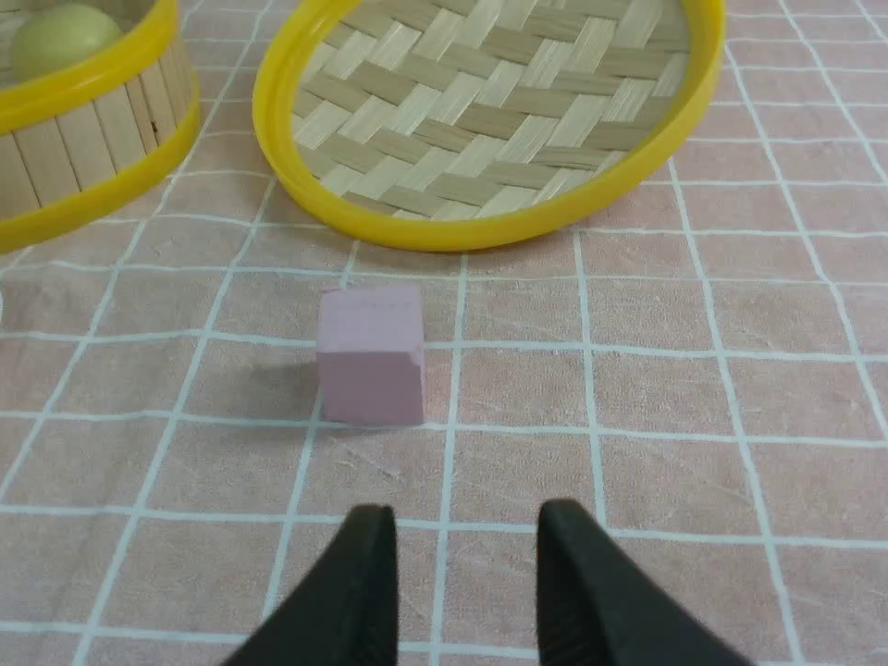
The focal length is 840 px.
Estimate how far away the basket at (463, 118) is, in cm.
40.0
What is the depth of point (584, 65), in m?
0.413
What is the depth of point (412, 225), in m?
0.365
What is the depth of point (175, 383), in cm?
31.7
